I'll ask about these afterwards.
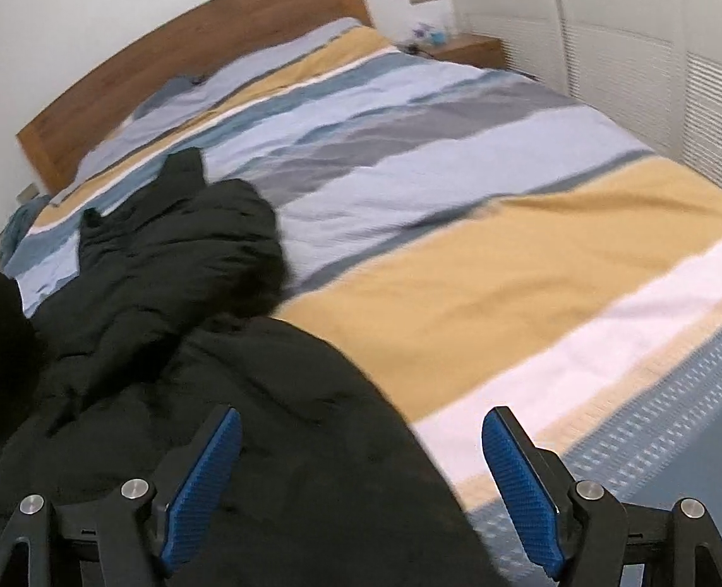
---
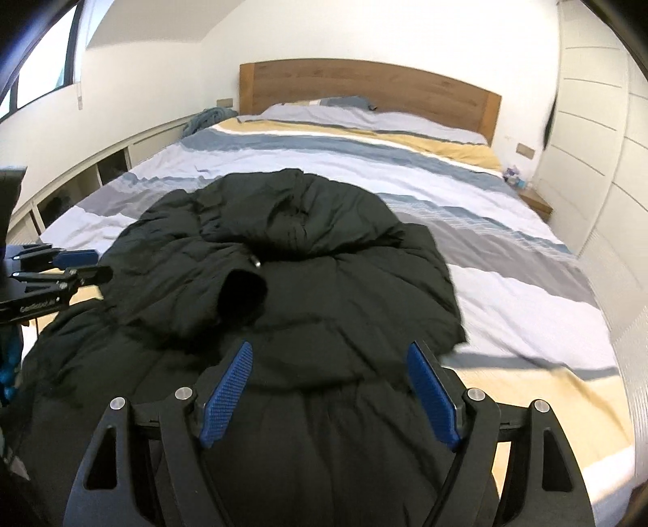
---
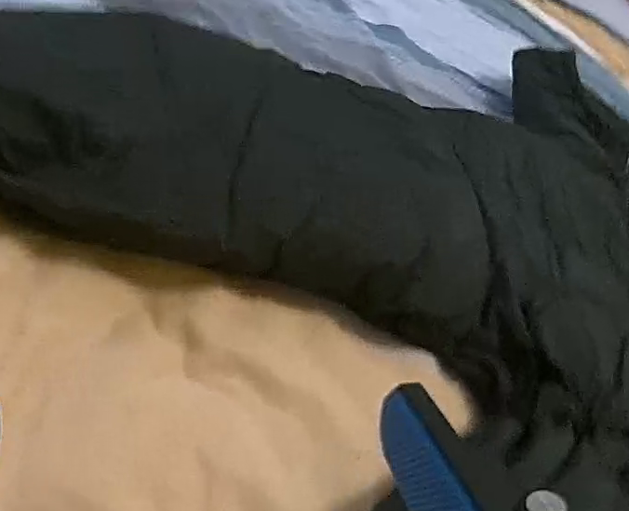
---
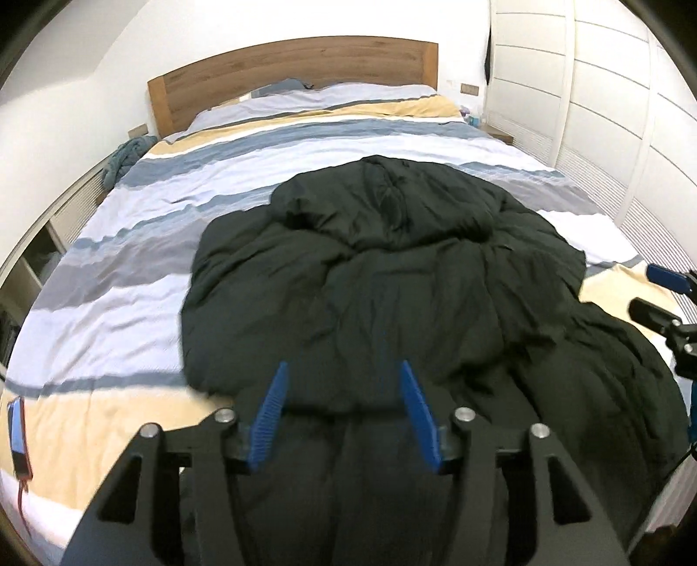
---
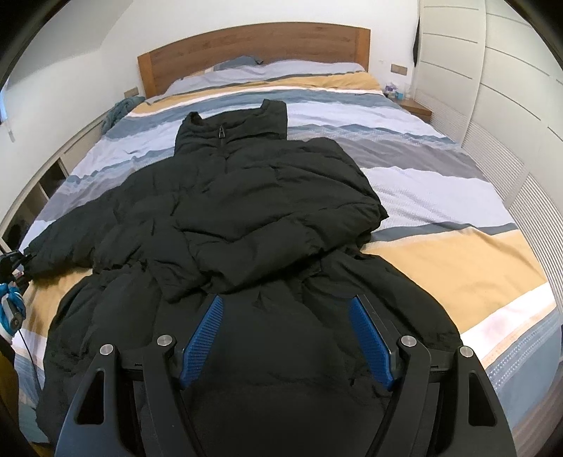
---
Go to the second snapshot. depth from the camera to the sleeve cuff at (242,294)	20.7 centimetres.
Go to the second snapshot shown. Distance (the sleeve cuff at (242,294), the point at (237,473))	14.5 centimetres.
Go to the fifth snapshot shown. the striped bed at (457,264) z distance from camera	26.7 centimetres.
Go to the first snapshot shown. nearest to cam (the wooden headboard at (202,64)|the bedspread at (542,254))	The bedspread.
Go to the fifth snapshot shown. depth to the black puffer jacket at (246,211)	23.1 centimetres.
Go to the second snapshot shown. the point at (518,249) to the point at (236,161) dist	87.9 centimetres.
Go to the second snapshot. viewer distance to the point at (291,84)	134.7 centimetres.
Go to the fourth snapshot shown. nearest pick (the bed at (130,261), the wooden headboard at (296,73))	The bed.
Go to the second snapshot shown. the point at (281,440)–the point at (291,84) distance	189.5 centimetres.
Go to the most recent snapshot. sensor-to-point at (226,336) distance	16.4 centimetres.
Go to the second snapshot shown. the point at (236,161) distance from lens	74.8 centimetres.
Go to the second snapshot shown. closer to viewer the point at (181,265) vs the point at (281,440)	The point at (281,440).
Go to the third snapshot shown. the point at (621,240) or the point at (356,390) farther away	The point at (621,240).
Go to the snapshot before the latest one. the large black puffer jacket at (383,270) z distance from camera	21.2 centimetres.
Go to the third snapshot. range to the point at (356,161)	31.6 centimetres.
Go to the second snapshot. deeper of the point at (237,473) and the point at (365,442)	The point at (365,442).
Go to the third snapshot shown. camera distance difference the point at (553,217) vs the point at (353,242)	14.0 centimetres.
